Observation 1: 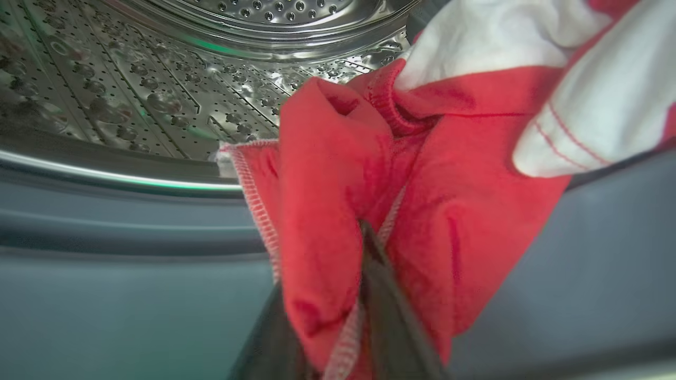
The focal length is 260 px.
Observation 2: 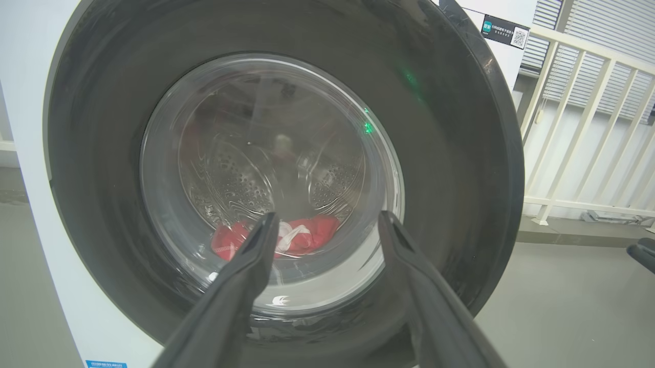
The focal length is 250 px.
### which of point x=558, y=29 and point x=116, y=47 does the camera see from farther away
Point x=558, y=29.

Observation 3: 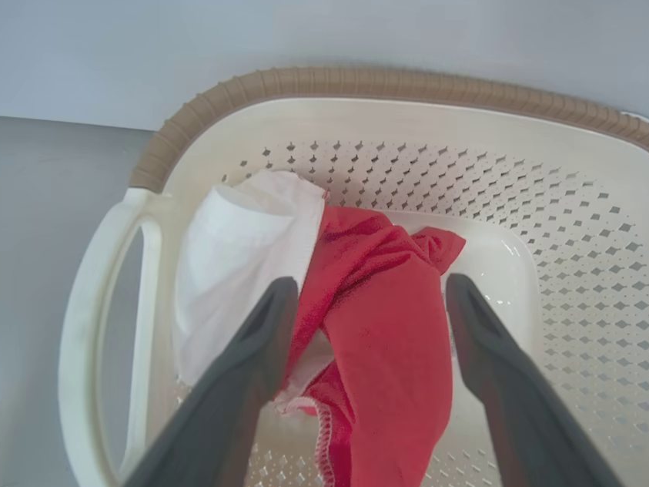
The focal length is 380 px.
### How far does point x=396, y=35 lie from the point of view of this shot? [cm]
16.6 centimeters.

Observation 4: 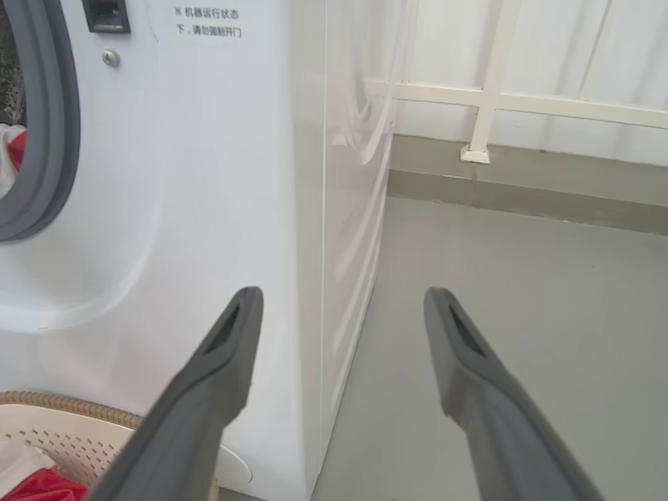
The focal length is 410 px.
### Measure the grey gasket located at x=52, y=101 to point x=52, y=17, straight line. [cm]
4.5 centimeters.

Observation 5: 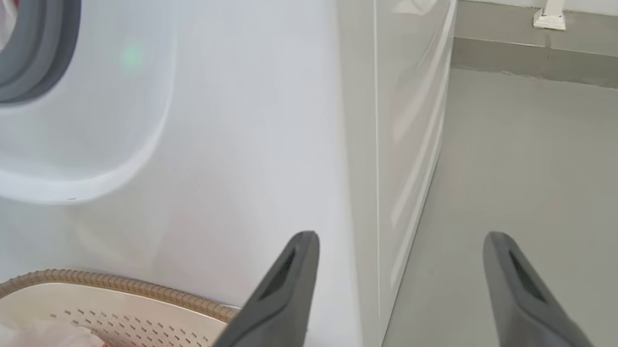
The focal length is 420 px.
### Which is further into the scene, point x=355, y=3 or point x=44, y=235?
Point x=44, y=235.

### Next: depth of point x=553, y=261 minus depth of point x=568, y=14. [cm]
-47.1 centimeters.

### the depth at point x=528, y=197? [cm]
62.0 centimeters.

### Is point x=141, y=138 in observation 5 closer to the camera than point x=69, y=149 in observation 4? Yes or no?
No.

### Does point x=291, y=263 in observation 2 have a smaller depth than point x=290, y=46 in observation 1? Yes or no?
No.

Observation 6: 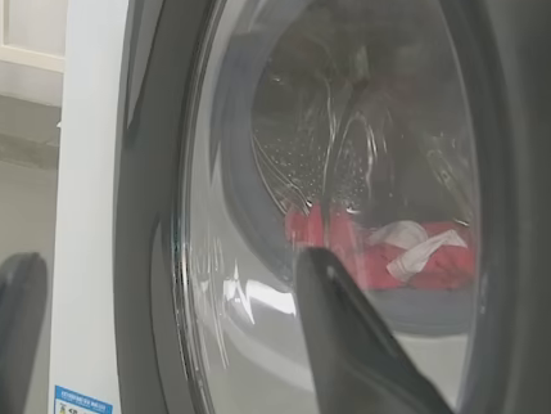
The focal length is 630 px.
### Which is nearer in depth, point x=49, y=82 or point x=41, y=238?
Point x=41, y=238.

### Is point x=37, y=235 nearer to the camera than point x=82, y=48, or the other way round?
Point x=82, y=48.

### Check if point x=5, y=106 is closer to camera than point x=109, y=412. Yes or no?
No.

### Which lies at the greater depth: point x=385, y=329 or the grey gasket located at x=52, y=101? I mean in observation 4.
Point x=385, y=329.

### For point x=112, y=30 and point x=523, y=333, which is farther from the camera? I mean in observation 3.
Point x=523, y=333.

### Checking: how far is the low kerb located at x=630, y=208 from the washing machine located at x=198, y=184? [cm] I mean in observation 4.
105.2 centimeters.

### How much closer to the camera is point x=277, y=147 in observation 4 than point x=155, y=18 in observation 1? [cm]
9.4 centimeters.

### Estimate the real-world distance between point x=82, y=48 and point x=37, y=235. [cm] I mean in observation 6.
71.2 centimeters.

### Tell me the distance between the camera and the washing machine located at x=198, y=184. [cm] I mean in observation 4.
21.2 centimeters.

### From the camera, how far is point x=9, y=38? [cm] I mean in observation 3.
19.0 centimeters.

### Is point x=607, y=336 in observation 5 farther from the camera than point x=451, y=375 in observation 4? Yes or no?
Yes.

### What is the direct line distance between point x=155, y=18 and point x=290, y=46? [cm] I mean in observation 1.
15.9 centimeters.

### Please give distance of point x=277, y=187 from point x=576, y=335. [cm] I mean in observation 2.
111.0 centimeters.

